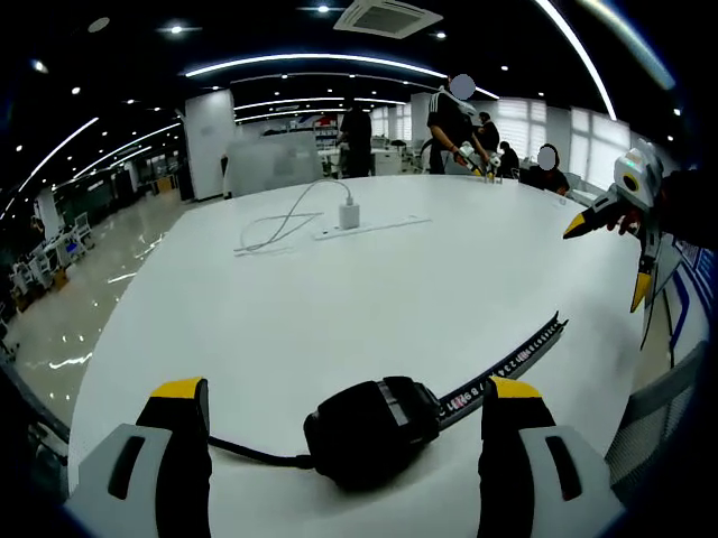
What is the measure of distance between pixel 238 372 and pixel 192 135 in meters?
5.175

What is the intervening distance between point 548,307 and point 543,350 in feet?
0.369

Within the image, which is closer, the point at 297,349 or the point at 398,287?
the point at 297,349

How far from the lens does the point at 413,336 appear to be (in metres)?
0.261

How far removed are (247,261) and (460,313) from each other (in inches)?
14.65

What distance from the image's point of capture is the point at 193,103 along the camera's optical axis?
3.011 meters

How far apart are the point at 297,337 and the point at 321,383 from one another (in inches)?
2.73

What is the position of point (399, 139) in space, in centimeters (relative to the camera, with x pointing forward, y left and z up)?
(530.4, -114.5, 338.2)

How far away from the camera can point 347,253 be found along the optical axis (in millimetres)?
431

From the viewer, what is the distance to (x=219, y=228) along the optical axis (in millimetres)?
590

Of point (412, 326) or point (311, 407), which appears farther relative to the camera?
point (412, 326)

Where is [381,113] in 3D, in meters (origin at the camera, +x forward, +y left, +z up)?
(5.206, -0.711, 4.156)

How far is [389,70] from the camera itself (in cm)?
365.3

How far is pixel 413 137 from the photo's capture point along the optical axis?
540.1 cm

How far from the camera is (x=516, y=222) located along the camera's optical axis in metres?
0.596

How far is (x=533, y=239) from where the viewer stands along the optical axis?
49.3 cm

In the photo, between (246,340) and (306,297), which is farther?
(306,297)

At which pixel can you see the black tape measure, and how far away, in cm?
[370,430], 9.8 cm
